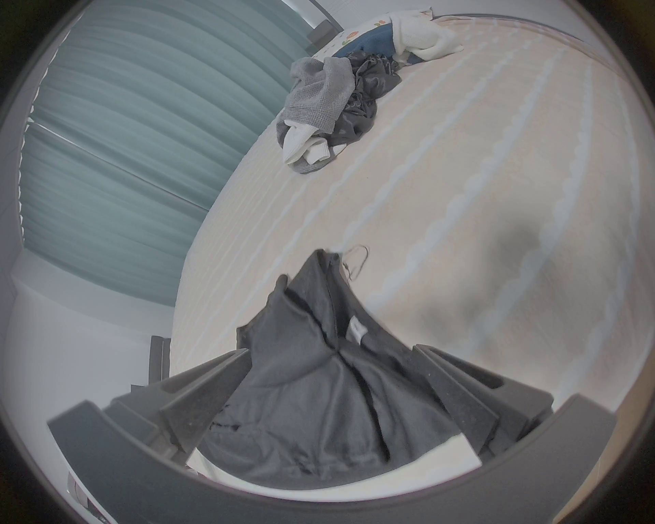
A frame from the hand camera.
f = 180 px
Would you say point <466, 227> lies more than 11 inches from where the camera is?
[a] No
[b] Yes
[a] No
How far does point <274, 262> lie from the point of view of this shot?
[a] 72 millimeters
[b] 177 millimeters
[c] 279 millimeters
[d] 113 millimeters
[c] 279 millimeters
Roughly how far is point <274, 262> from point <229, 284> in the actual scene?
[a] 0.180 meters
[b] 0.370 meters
[a] 0.180 meters
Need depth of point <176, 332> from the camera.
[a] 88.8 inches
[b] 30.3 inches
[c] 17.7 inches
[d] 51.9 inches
[b] 30.3 inches
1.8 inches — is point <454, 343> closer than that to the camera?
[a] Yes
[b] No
[b] No
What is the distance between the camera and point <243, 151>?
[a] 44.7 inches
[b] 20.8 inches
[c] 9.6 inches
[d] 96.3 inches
[a] 44.7 inches
